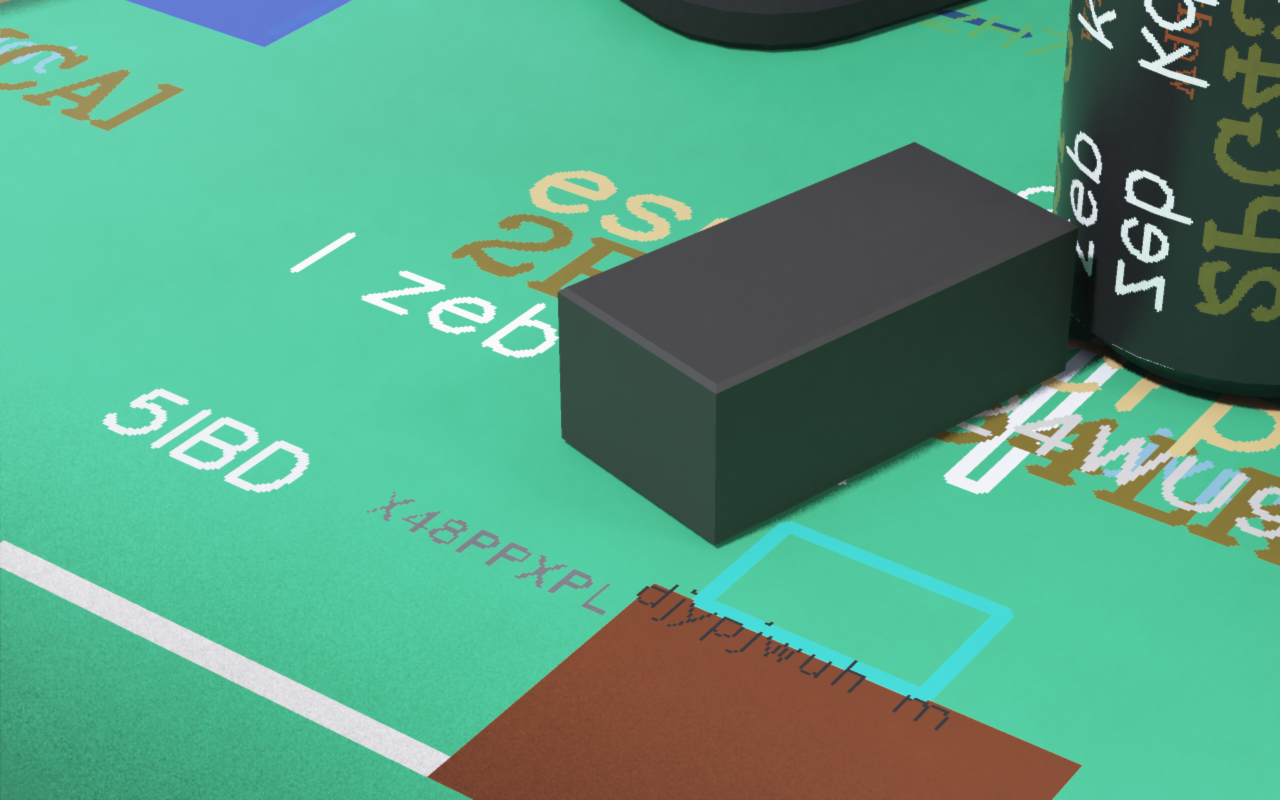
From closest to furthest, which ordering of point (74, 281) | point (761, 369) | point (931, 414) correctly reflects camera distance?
point (761, 369)
point (931, 414)
point (74, 281)

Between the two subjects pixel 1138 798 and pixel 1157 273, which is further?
pixel 1157 273

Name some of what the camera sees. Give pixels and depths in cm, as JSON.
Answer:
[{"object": "box", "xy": [813, 337], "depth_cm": 36.4}]

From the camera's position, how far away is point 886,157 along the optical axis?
405 millimetres

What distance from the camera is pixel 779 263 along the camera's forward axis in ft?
1.246

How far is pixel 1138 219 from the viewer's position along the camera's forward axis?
0.385 metres

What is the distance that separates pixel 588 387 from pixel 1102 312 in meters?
0.077

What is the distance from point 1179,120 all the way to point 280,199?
152 millimetres

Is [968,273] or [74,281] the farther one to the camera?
[74,281]

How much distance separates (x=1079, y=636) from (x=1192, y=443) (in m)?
0.049

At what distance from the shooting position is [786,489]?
372 millimetres

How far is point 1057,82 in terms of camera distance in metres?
0.482

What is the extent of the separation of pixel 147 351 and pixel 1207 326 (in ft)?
0.507

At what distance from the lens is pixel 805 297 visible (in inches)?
14.66

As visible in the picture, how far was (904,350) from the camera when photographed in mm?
376

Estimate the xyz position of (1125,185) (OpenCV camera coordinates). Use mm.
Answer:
(68, -30, 385)

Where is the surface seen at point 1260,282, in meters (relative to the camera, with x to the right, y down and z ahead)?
(0.086, -0.016, 0.381)

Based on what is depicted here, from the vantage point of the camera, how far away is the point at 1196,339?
15.30 inches
